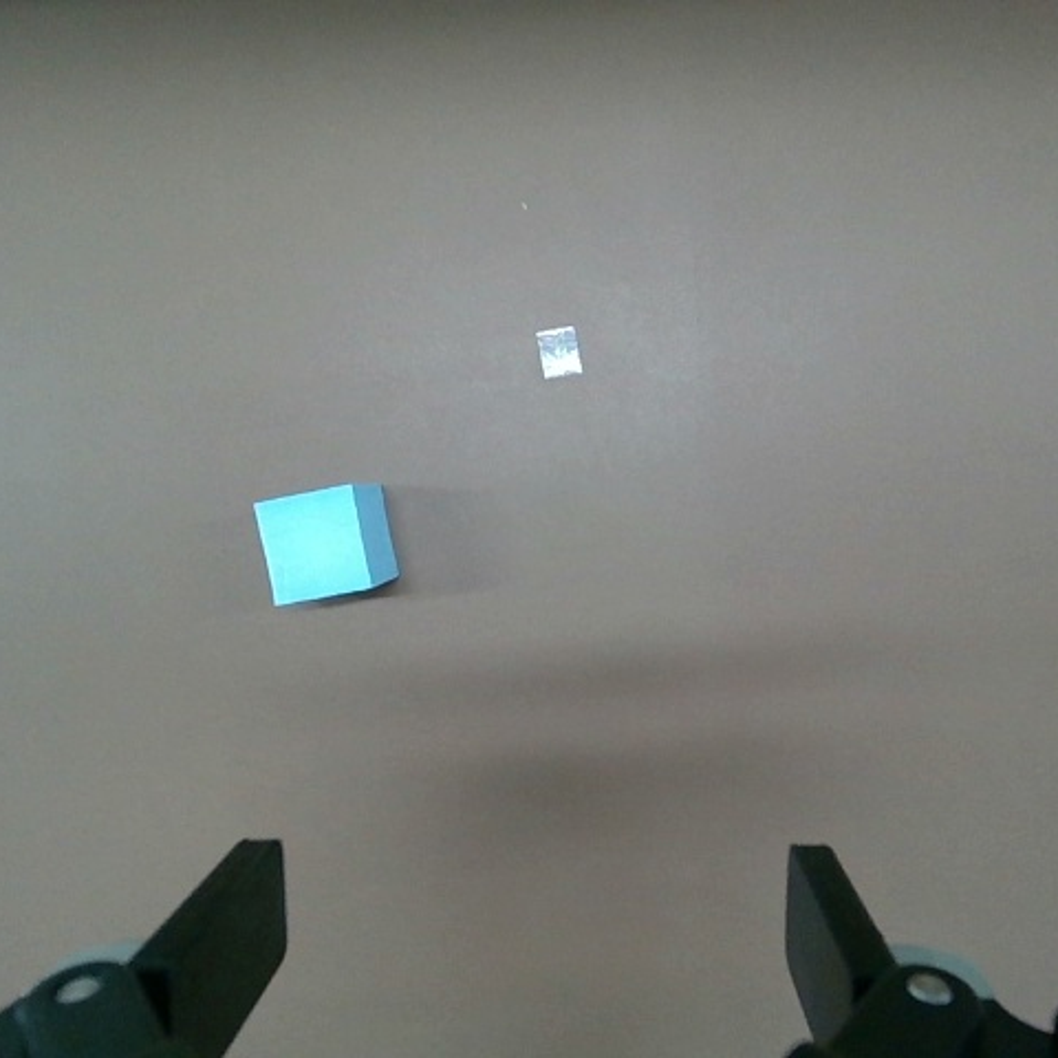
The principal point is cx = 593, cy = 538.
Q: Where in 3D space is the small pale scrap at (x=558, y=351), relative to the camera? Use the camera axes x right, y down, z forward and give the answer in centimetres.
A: (-2.2, -11.9, 54.4)
